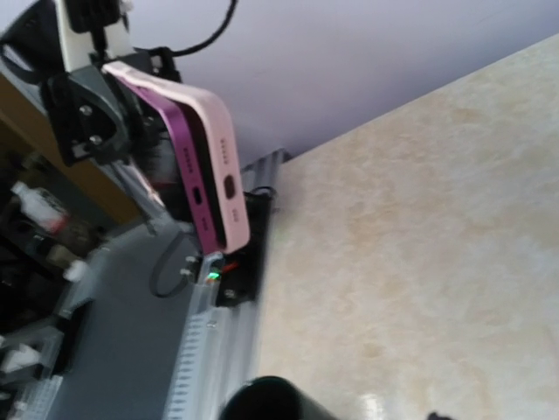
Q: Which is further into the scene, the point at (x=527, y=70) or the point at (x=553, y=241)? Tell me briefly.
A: The point at (x=527, y=70) is the farther one.
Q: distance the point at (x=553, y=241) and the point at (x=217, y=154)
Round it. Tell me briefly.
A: Looks like 34 centimetres.
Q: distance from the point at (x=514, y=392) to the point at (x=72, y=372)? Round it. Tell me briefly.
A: They're about 68 centimetres apart.
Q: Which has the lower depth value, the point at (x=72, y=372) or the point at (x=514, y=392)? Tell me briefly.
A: The point at (x=514, y=392).
